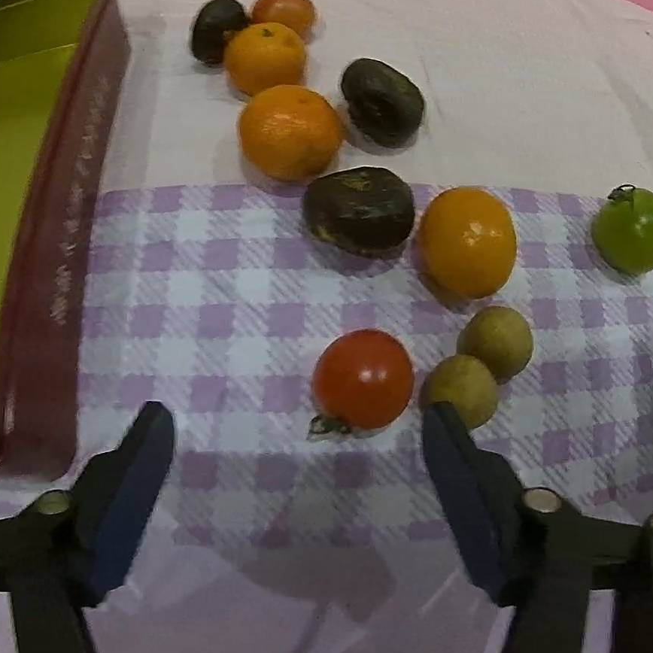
<question>If I put my fingers on the right side of the green fruit at (631, 228), from the camera's view, are they between the green fruit at (631, 228) and the dark brown fruit at (221, 17)?</question>
<answer>no</answer>
<question>A rope from the camera is just long enough to reach the dark brown fruit at (221, 17). Would it reach the red tomato at (363, 377) too?</question>
<answer>yes</answer>
<question>If a tool sweeps the green fruit at (631, 228) rightward in the camera image, does the green fruit at (631, 228) get closer to the dark brown fruit at (221, 17)?</question>
<answer>no</answer>
